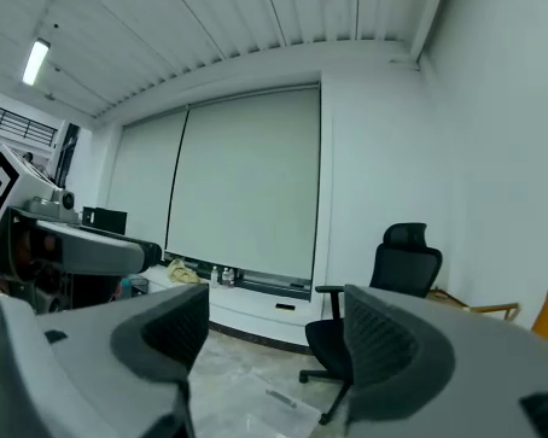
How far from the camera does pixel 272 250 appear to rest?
1645 mm

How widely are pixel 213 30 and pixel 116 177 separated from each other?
269.9 cm

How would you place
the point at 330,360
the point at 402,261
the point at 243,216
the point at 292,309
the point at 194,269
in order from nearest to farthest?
the point at 330,360 < the point at 402,261 < the point at 292,309 < the point at 243,216 < the point at 194,269

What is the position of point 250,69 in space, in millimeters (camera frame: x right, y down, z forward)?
(-255, -1582, 1559)

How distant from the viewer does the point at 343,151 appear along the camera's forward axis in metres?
1.334

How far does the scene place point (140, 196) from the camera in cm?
222.2

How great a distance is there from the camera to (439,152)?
108.4cm

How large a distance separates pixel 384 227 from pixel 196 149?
2089mm

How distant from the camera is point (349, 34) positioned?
1.170 meters

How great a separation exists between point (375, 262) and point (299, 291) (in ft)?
2.582

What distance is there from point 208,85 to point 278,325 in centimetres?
255.9

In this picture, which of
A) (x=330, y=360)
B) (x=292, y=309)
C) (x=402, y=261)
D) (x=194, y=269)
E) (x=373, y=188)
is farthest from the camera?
(x=194, y=269)

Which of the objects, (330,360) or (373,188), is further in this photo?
(373,188)

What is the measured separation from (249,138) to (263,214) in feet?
2.679

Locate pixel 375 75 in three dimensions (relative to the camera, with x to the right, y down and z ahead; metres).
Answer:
(0.958, -1.306, 1.254)

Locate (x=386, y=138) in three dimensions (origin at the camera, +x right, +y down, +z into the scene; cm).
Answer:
(90.5, -62.5, 122.8)

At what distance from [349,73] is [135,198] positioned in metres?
3.065

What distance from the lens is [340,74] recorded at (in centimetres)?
134.7

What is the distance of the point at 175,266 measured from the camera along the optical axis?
178.8cm

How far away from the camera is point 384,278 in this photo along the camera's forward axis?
108.9 cm

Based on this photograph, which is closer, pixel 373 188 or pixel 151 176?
pixel 373 188

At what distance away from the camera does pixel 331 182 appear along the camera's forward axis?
135.4cm

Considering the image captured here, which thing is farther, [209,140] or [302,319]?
[209,140]
